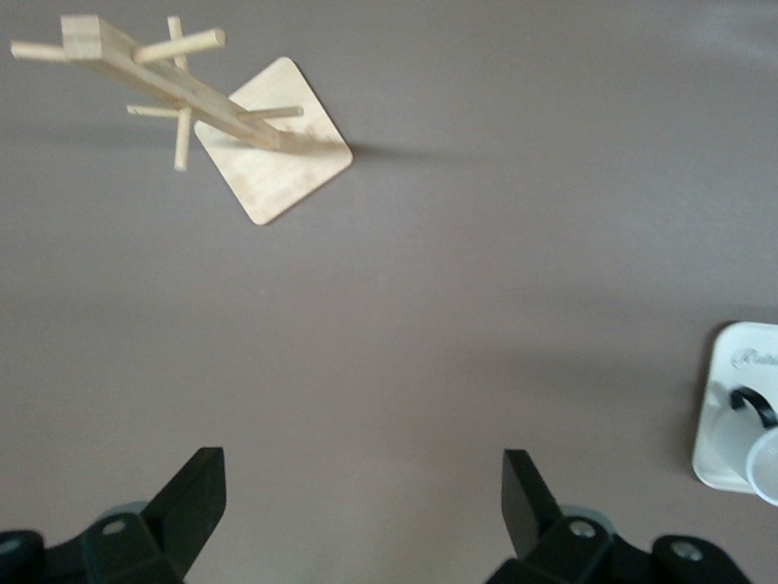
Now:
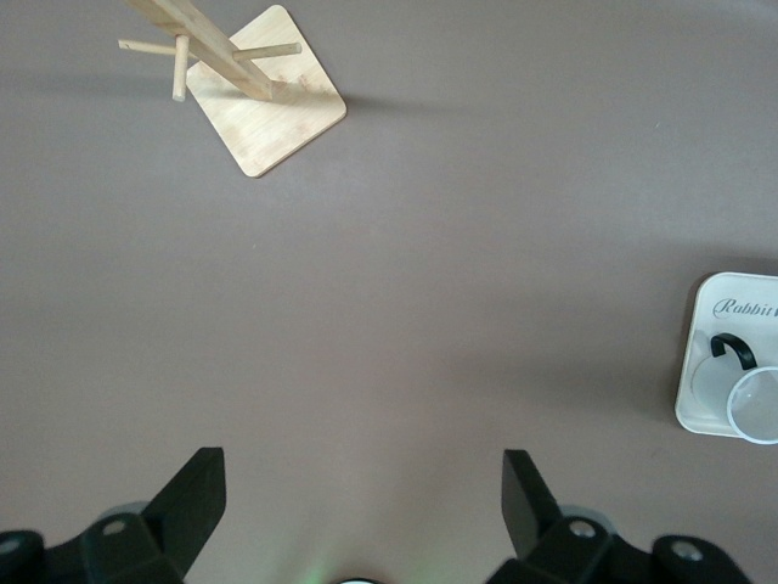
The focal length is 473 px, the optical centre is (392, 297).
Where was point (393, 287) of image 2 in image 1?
[400, 334]
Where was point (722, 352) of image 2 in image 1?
[742, 405]
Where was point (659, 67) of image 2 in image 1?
[671, 113]
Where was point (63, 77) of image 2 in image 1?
[80, 128]
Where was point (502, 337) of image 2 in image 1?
[511, 385]
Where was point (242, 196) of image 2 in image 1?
[250, 243]
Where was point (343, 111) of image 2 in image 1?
[349, 159]
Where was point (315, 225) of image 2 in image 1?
[322, 272]
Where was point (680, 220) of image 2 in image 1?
[695, 268]
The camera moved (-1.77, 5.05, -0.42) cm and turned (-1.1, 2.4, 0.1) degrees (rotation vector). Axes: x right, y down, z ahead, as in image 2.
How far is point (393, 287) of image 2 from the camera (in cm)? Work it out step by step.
Same point in image 1: (400, 334)
Lens distortion: small
With the camera's turn undone = (400, 334) rotated by (1.1, -2.4, -0.1) degrees = (380, 325)
Shift in y = 325 - 287 = 38 px
Pixels from centre = 325 - 297 = 28 px
Depth = (focal length * move down - pixels from centre * move ahead) / shift = (473 * 5.05 - 28 * (-0.42)) / 38 = (2388.65 - (-11.76)) / 38 = 2400.41 / 38 = 63.2 cm
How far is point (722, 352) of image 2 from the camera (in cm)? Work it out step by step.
Same point in image 1: (742, 405)
Lens distortion: small
With the camera's turn undone = (742, 405) rotated by (1.1, -2.4, -0.1) degrees = (711, 392)
Shift in y = 392 - 352 = 40 px
Pixels from centre = 392 - 297 = 95 px
Depth = (focal length * move down - pixels from centre * move ahead) / shift = (473 * 5.05 - 95 * (-0.42)) / 40 = (2388.65 - (-39.9)) / 40 = 2428.55 / 40 = 60.7 cm
